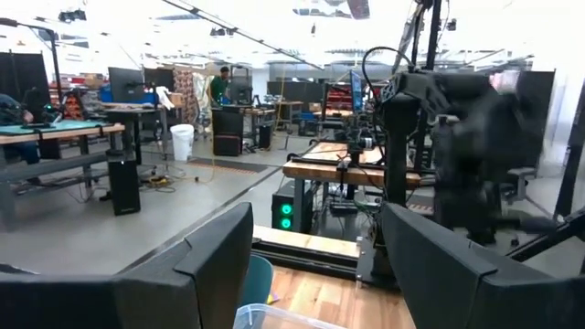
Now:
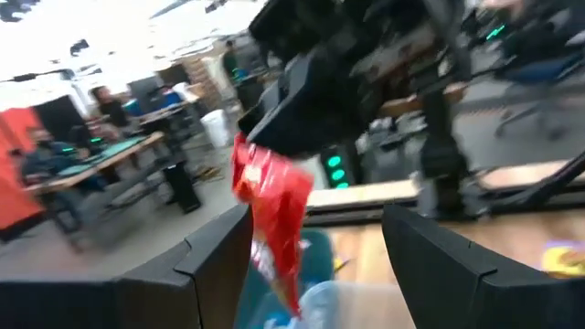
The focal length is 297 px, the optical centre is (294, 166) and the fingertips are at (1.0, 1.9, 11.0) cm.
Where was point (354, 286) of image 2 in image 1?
[284, 312]
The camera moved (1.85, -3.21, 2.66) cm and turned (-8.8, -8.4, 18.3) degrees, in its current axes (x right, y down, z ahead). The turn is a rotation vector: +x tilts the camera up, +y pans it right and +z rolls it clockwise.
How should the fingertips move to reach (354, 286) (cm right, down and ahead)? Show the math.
Match in image 1: (284, 312)
Lens distortion: small
Without the rotation = (284, 312) rotated by (8.8, 8.4, -18.3) degrees = (364, 251)
Shift in y = 251 - 286 = -35 px
Pixels from centre = 251 - 166 = 85 px
Depth = (focal length * move down - pixels from centre * move ahead) / shift = (297 * (-3.21) - 85 * 2.66) / (-35) = (-953.37 - 226.1) / (-35) = -1179.47 / (-35) = 33.7 cm
Right of the camera = (x - centre x) * depth / focal length = (354 - 294) * 33.7 / 297 = 6.8 cm
Down from the camera = (y - centre y) * depth / focal length = (286 - 166) * 33.7 / 297 = 13.6 cm
Offset = (right, down, depth) - fingertips = (6.8, 13.6, 33.7) - (1.0, 1.9, 11.0) = (5.8, 11.7, 22.7) cm
Is that point where the fingertips would close? no
